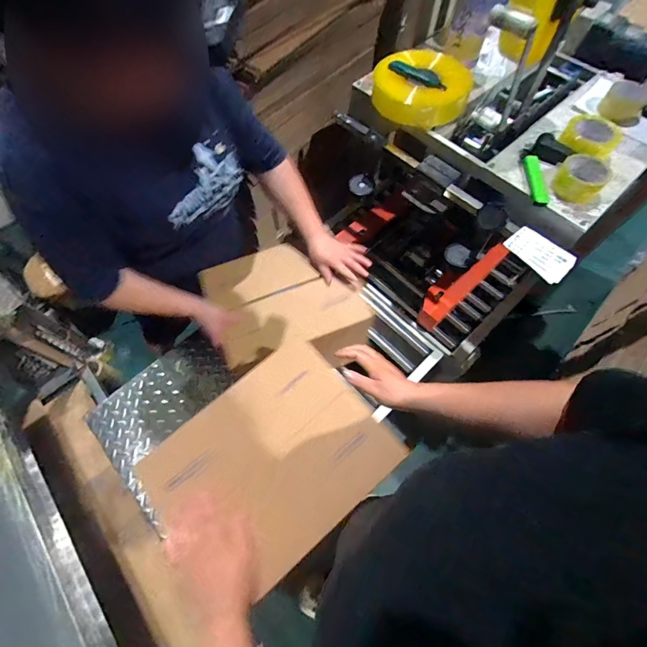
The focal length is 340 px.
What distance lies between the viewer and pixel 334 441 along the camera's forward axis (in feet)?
1.725

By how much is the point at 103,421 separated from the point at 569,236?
4.219ft

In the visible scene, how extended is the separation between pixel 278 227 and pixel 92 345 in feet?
3.138

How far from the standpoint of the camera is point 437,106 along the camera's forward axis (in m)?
0.844

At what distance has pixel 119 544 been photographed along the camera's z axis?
108.7 cm

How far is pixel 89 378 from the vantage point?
1337 mm

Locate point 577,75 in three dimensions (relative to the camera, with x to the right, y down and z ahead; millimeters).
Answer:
(710, -692, 944)

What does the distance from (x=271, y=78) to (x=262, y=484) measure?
4.097ft

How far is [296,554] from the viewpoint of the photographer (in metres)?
0.448

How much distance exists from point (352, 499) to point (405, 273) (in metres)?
0.863

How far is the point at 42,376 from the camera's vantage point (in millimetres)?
1404

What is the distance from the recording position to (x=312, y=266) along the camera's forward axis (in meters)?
0.807

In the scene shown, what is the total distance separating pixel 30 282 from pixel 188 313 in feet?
3.877

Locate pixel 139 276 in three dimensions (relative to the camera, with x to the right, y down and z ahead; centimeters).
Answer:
(-37.2, -9.4, 68.2)

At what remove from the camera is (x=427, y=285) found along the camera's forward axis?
1169 millimetres

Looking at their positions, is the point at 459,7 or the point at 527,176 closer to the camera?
the point at 527,176

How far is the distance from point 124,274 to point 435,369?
92.6cm

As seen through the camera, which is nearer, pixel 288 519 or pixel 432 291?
pixel 288 519

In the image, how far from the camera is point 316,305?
31.38 inches

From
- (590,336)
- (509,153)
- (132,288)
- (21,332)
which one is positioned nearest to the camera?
(132,288)

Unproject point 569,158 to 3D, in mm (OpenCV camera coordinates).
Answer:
(528, -354, 724)

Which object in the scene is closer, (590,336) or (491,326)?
(491,326)

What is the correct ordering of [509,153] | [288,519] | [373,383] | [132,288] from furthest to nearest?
[509,153] → [132,288] → [373,383] → [288,519]
